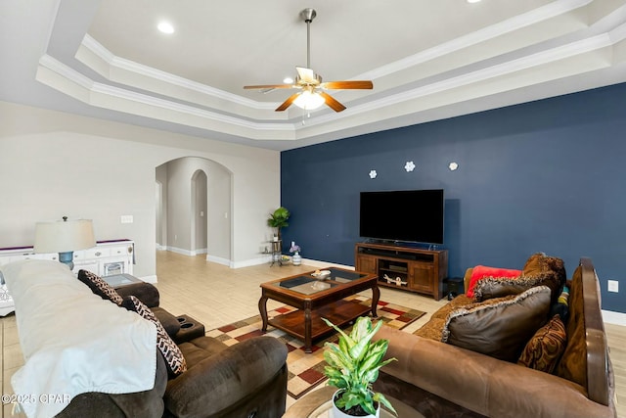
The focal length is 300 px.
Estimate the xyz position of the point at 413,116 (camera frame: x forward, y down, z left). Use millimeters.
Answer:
(4535, -1393, -1518)

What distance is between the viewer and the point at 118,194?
4871 millimetres

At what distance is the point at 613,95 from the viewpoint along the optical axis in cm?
340

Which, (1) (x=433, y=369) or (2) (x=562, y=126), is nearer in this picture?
(1) (x=433, y=369)

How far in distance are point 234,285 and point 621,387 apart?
4631mm

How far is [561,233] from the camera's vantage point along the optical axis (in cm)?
372

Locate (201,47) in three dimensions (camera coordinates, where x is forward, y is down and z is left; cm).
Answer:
(352, -190, 132)

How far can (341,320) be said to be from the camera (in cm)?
319

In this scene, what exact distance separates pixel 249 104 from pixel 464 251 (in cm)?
430

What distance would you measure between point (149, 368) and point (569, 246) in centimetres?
456

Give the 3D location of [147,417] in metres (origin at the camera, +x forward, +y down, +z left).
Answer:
(1.05, 0.73, 0.58)

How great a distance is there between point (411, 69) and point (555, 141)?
2012mm

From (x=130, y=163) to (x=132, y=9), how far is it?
9.09ft

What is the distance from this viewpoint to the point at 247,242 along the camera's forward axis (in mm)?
6727

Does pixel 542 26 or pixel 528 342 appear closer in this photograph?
pixel 528 342

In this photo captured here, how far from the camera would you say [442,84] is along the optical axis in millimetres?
3988

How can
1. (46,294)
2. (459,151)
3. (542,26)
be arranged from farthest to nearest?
(459,151) → (542,26) → (46,294)

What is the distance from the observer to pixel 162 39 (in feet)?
11.0

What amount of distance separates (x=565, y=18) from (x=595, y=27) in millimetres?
263

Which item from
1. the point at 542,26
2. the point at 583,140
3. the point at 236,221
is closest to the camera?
the point at 542,26

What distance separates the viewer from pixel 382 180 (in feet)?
17.7

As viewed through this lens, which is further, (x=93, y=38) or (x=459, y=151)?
(x=459, y=151)

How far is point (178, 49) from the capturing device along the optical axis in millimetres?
3568
